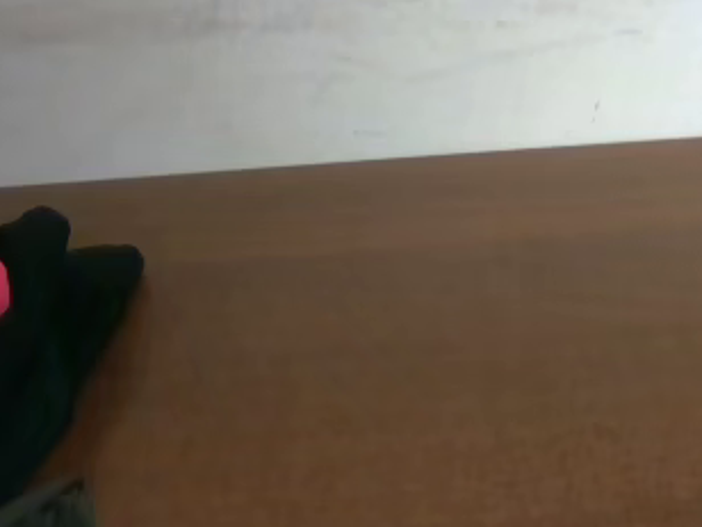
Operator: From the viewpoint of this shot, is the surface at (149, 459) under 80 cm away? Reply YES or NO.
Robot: YES.
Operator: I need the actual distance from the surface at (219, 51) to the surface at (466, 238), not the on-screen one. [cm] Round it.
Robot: Looks like 25 cm.
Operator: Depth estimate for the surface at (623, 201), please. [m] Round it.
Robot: 0.51 m, roughly.
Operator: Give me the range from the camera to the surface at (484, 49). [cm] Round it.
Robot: Roughly 57 cm.
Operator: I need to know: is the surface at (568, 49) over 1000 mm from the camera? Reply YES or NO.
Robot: NO.
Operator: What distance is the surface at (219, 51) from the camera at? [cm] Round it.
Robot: Looks like 59 cm.
